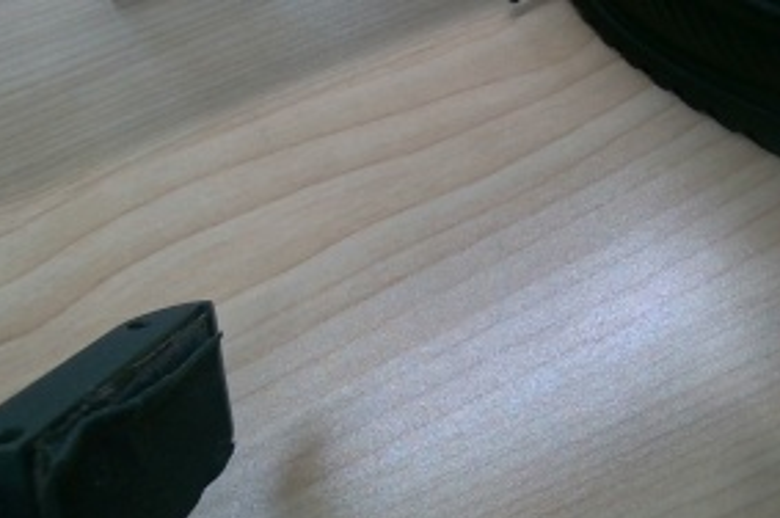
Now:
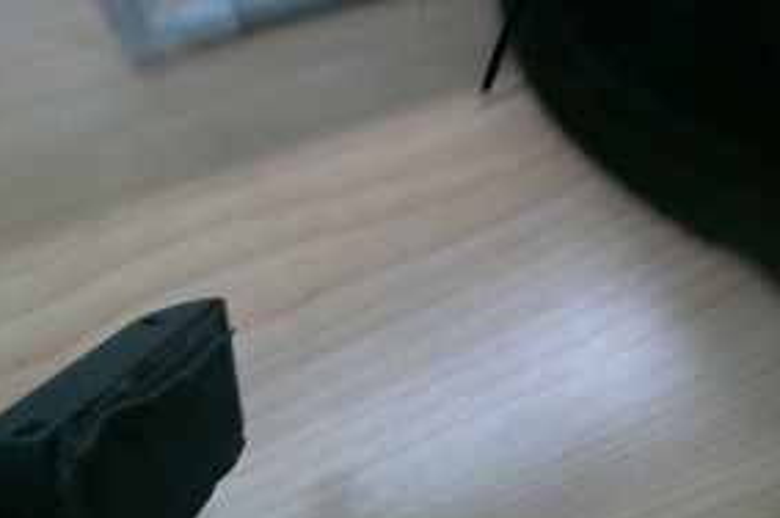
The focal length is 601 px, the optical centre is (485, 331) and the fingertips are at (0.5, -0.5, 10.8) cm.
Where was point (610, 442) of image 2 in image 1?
[687, 398]
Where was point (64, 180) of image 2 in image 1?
[44, 132]
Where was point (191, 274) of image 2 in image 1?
[189, 227]
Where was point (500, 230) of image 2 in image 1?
[541, 156]
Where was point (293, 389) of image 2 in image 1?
[309, 353]
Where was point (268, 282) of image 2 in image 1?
[276, 231]
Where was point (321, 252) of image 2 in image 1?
[334, 194]
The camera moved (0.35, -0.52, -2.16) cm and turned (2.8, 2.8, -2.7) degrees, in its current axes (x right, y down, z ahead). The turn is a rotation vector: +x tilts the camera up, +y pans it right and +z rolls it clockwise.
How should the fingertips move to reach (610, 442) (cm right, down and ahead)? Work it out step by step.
In image 1: (687, 398)
Lens distortion: small
Without the rotation = (687, 398) rotated by (-2.8, -2.8, 2.7) degrees = (652, 435)
Shift in x = 652 - 610 = 42 px
Pixels from centre = 652 - 485 = 167 px
Depth = (focal length · move right - pixels from centre · move ahead) / shift = (601 · 0.35 - 167 · (-2.16)) / 42 = (210.35 - (-360.72)) / 42 = 571.07 / 42 = 13.6 cm
Right of the camera = (x - centre x) · depth / focal length = (610 - 485) · 13.6 / 601 = 2.8 cm
Down from the camera = (y - centre y) · depth / focal length = (442 - 331) · 13.6 / 601 = 2.5 cm
From the fingertips = (right, down, depth) - fingertips = (2.8, 2.5, 13.6) - (0.5, -0.5, 10.8) = (2.3, 3.0, 2.8) cm
If I closed now, would that point be between the fingertips? no
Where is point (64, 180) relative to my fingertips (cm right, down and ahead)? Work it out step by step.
In image 1: (44, 132)
Lens distortion: small
Without the rotation = (44, 132) rotated by (-2.8, -2.8, 2.7) degrees = (14, 136)
Shift in x = 14 - 64 = -50 px
Pixels from centre = 14 - 485 = -471 px
Depth = (focal length · move right - pixels from centre · move ahead) / shift = (601 · 0.35 - (-471) · (-2.16)) / (-50) = (210.35 - 1017.36) / (-50) = -807.01 / (-50) = 16.1 cm
Right of the camera ≈ -11.4 cm
Down from the camera ≈ -4.1 cm
From the fingertips = (right, down, depth) - fingertips = (-11.4, -4.1, 16.1) - (0.5, -0.5, 10.8) = (-11.9, -3.6, 5.3) cm
If I closed now, would that point be between the fingertips? no
